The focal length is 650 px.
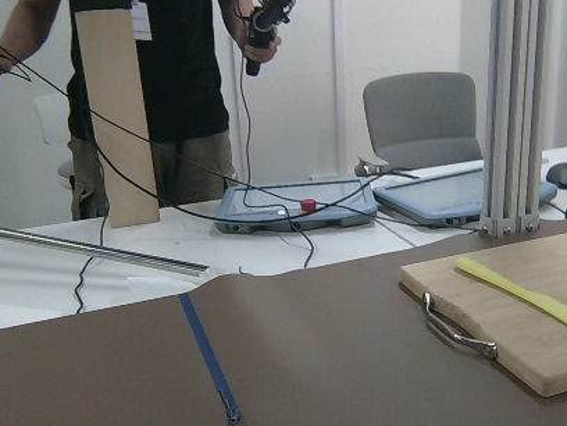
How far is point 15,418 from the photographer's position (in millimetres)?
493

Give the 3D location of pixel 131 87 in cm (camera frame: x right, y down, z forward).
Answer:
(-27.5, -22.8, 120.6)

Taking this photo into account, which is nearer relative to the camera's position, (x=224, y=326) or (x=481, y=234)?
(x=224, y=326)

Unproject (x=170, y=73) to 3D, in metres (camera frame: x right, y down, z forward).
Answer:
(-0.260, -0.322, 1.529)

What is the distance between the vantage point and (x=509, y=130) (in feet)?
2.342

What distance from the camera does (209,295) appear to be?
0.670 meters

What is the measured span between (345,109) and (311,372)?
7.494ft

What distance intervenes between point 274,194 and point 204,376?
29.98 inches

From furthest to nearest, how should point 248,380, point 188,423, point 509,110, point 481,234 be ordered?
point 481,234 > point 509,110 > point 248,380 > point 188,423

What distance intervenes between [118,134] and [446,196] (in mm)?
616

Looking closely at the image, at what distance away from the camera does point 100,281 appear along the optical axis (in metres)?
1.005

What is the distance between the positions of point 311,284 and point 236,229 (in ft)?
1.654

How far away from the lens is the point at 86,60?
3.822 ft

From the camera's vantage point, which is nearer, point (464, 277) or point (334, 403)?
point (334, 403)

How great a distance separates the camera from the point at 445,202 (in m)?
1.161

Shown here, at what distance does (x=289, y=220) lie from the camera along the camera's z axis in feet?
3.741

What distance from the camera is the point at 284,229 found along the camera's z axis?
1.148 meters

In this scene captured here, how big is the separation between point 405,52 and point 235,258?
192.8cm

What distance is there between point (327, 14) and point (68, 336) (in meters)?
2.214

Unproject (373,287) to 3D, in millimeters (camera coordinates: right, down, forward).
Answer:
(93, 77, 660)

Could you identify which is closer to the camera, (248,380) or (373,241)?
(248,380)

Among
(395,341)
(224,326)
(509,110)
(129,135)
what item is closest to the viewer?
(395,341)

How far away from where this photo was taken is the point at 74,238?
1.219 metres
